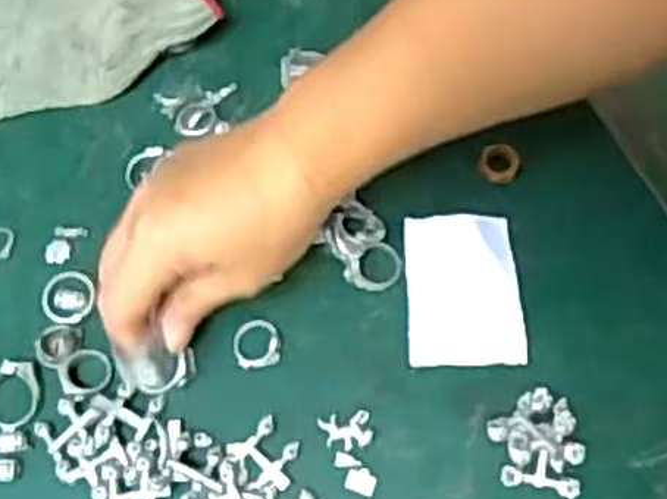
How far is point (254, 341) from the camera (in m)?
0.46
